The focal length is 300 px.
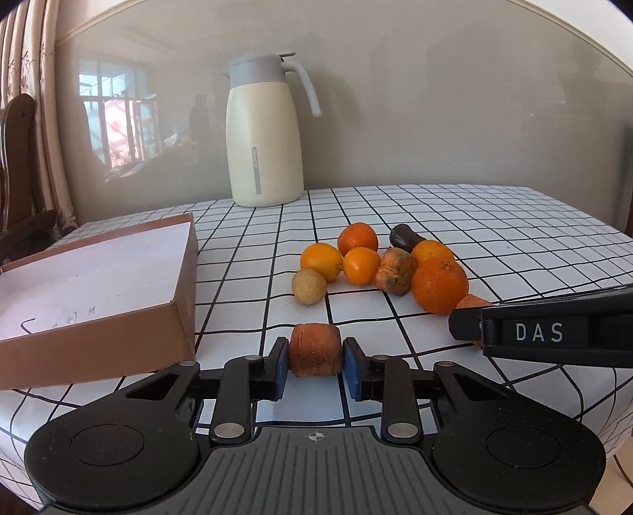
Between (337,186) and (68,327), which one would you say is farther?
(337,186)

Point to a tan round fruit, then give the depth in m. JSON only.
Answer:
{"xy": [309, 286], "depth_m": 0.216}

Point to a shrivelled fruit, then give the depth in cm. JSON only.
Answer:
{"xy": [396, 271], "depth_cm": 21.5}

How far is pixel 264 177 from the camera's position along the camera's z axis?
0.463 m

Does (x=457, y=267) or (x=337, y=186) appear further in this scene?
(x=337, y=186)

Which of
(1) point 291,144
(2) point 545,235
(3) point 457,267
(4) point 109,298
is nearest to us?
(3) point 457,267

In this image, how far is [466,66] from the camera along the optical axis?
1.604 feet

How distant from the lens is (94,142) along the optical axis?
52.0 cm

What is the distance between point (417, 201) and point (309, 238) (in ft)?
0.789

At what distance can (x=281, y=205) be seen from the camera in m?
0.493

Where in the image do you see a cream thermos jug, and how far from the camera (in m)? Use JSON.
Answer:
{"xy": [263, 135], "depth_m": 0.437}

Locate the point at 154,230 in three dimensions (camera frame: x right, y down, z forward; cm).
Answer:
(-19.4, -5.2, 31.5)

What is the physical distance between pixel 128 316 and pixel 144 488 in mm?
129

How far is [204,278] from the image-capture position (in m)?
0.277

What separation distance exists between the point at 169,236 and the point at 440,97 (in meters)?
0.604

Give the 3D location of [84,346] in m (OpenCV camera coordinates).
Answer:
(-0.144, 0.045, 0.138)

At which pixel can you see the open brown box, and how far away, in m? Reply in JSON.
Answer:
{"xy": [119, 277], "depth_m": 0.280}

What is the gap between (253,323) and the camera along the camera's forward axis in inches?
8.26

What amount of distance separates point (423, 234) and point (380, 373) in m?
0.277

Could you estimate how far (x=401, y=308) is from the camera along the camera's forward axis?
214mm

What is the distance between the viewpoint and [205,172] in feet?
1.916
